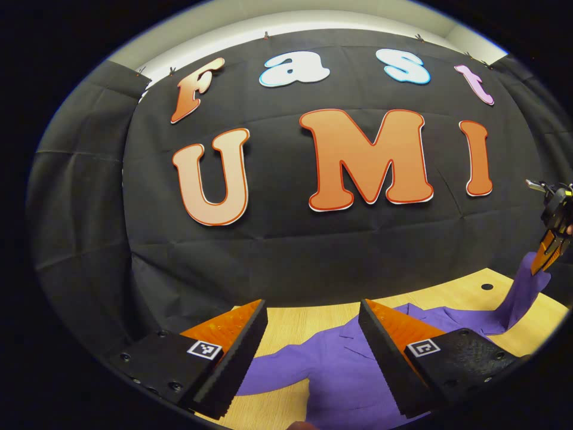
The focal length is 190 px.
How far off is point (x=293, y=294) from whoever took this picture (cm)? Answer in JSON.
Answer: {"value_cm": 64.5}
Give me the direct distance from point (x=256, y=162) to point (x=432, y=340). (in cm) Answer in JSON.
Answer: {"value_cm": 57.1}
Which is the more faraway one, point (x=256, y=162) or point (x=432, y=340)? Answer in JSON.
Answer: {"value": "point (x=256, y=162)"}
